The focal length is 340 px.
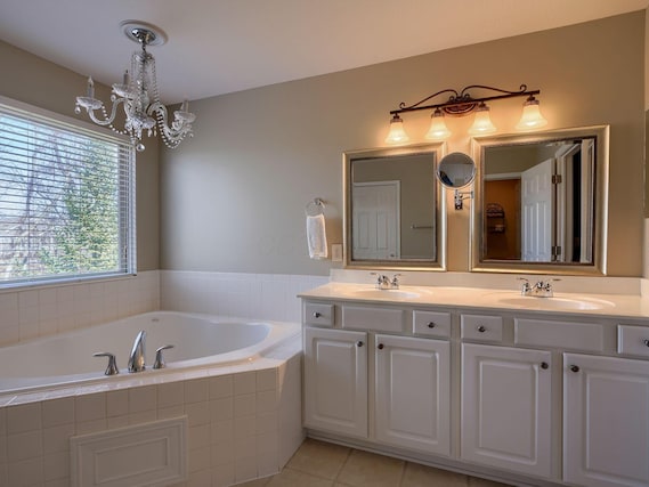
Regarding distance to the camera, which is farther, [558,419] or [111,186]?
[111,186]

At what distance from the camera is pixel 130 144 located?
9.16 feet

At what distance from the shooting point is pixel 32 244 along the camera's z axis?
220 cm

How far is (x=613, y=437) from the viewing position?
1.43 metres

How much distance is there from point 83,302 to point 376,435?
2.22 meters

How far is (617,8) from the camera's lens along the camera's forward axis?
1754 mm

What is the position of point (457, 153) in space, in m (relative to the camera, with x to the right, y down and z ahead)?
(0.83, -0.56, 2.10)

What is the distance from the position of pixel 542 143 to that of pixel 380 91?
1.06 meters

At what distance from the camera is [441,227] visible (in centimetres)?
216

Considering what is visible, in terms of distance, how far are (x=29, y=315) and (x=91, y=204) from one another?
2.79 feet

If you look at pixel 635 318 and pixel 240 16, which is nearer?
pixel 635 318

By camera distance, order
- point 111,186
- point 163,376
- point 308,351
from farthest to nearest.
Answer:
point 111,186, point 308,351, point 163,376

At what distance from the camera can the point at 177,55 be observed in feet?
7.21

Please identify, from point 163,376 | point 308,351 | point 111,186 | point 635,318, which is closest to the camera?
point 635,318

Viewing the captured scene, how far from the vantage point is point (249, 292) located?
2746mm

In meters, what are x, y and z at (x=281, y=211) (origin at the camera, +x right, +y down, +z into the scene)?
(-0.33, -0.25, 2.62)

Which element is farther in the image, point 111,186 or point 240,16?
point 111,186

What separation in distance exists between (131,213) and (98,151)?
53 centimetres

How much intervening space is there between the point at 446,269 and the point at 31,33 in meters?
2.82

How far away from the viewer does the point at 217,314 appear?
2863 millimetres

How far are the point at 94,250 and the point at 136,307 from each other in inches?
22.7

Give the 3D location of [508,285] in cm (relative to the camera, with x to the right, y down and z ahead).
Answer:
(110, 25, 202)

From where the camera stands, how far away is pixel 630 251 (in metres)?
1.81
